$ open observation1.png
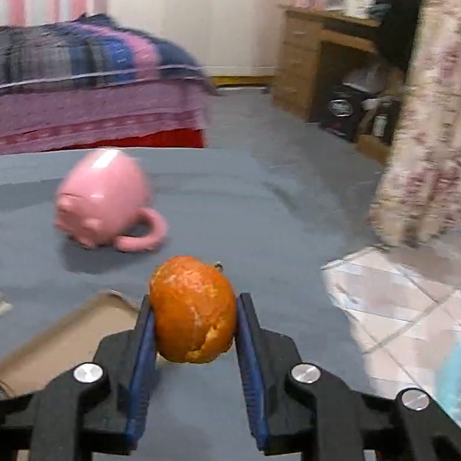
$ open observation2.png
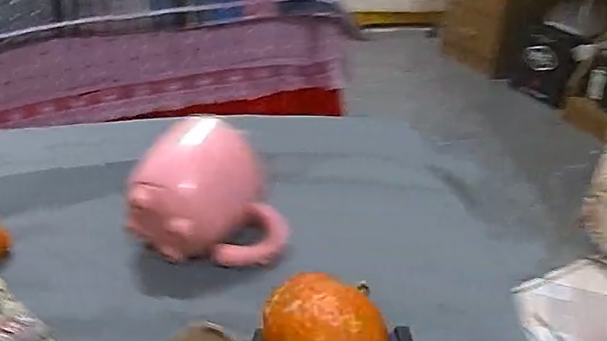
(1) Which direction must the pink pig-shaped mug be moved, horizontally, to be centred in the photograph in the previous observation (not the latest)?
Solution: Right
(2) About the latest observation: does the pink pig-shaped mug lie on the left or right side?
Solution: Left
